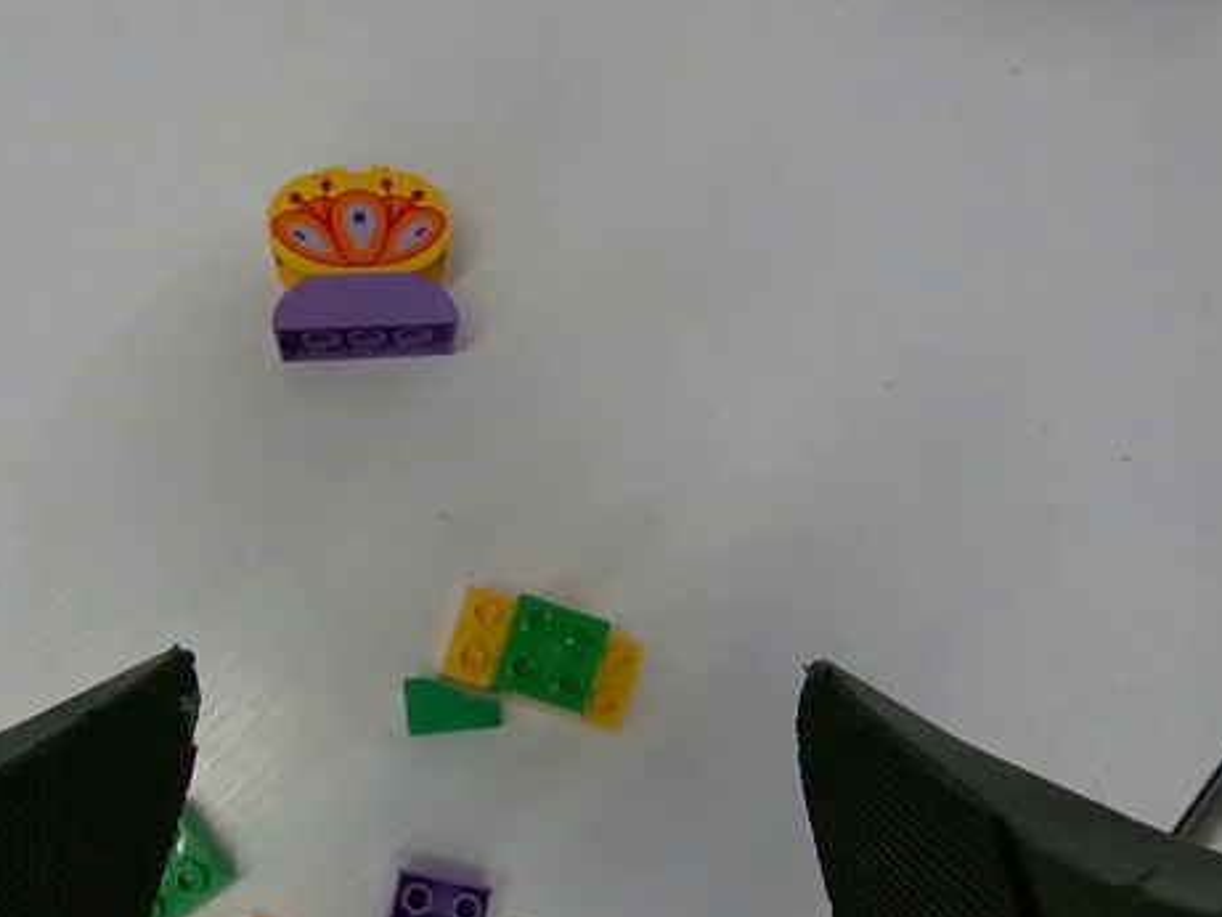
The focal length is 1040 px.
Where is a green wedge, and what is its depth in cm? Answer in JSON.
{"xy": [449, 706], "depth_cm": 35.0}
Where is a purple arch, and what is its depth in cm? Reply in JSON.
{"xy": [369, 319], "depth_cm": 35.4}
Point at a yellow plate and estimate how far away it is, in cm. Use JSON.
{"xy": [475, 632], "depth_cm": 35.4}
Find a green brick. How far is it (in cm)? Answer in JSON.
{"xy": [555, 650], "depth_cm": 33.6}
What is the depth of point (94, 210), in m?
0.38
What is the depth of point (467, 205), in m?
0.40
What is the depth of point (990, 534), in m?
0.41
